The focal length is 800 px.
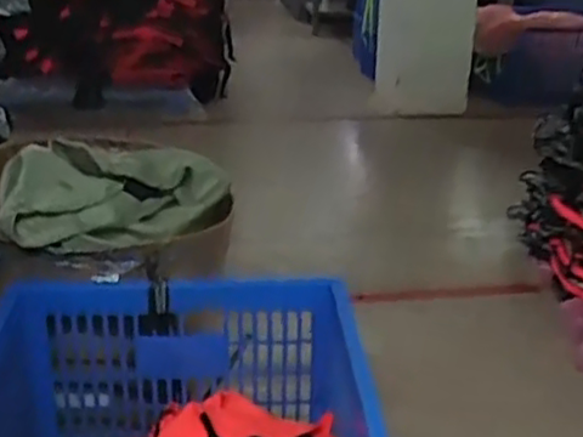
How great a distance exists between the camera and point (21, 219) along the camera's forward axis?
1.50 meters

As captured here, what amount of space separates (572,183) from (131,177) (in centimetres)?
146.6

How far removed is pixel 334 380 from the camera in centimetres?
147.3

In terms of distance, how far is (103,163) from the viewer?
67.36 inches

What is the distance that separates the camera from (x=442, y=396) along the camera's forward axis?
2029 mm

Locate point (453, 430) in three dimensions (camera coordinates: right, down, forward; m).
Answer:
(0.400, 0.523, 1.966)

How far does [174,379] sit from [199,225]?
0.32m

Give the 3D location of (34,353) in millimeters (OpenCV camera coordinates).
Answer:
(-473, 250, 1495)

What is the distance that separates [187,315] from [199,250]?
0.545 feet

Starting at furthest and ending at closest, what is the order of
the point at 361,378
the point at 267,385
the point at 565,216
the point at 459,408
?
the point at 565,216 > the point at 459,408 > the point at 267,385 > the point at 361,378

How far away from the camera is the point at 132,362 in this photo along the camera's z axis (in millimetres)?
1558

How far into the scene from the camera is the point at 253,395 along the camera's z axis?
1607mm

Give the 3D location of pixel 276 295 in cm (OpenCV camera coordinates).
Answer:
(-2.8, 14.2, 148.3)

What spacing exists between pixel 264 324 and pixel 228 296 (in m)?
0.09

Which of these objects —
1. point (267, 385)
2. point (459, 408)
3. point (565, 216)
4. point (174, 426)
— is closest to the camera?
point (174, 426)

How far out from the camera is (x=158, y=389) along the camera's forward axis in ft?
5.21

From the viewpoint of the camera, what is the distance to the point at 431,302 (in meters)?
2.30

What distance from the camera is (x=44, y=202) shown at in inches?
60.28

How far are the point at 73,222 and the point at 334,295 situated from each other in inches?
19.74

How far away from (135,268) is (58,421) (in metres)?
0.33

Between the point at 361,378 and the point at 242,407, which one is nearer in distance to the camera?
the point at 361,378

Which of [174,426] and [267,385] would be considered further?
[267,385]
